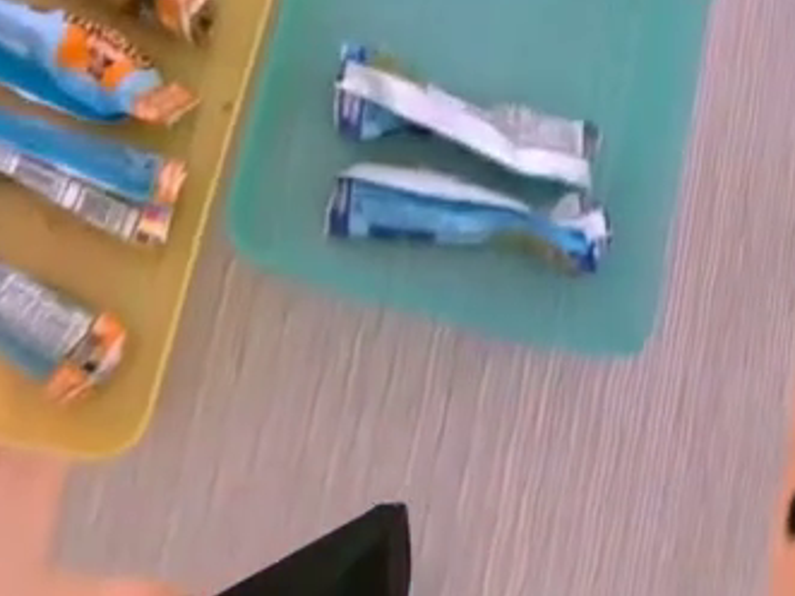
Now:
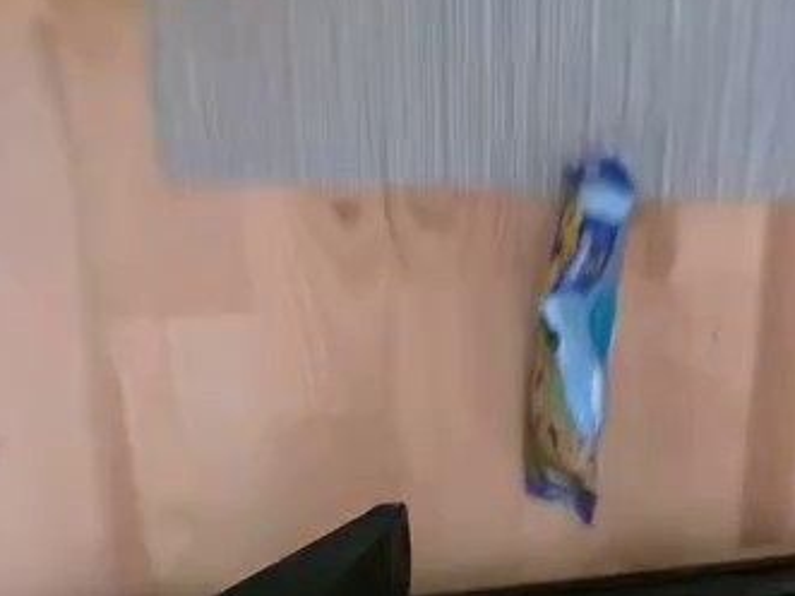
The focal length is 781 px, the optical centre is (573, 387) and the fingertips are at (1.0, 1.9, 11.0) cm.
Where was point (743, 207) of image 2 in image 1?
out of view
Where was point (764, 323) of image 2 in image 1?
out of view
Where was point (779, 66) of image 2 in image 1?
[531, 531]
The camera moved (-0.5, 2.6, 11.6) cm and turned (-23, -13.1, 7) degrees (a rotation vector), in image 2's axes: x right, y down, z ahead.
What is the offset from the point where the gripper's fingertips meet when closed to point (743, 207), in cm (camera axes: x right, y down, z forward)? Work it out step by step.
Same point in image 1: out of view, so can't triangulate
Depth by eye ≈ 30.1 cm
Right of the camera = (x − centre x) × depth ÷ focal length = (743 − 573) × 30.1 ÷ 781 = 6.6 cm
Down from the camera = (y − centre y) × depth ÷ focal length = (207 − 387) × 30.1 ÷ 781 = -6.9 cm
Offset = (right, down, depth) − fingertips = (6.6, -6.9, 30.1) − (1.0, 1.9, 11.0) = (5.6, -8.8, 19.1) cm
Would closing now pinch that exact spot? no
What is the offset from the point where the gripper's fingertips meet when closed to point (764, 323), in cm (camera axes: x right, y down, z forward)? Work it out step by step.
Same point in image 1: out of view, so can't triangulate
Depth by eye ≈ 31.6 cm
Right of the camera = (x − centre x) × depth ÷ focal length = (764 − 573) × 31.6 ÷ 781 = 7.7 cm
Down from the camera = (y − centre y) × depth ÷ focal length = (323 − 387) × 31.6 ÷ 781 = -2.6 cm
Offset = (right, down, depth) − fingertips = (7.7, -2.6, 31.6) − (1.0, 1.9, 11.0) = (6.7, -4.5, 20.6) cm
Would closing now pinch that exact spot? no
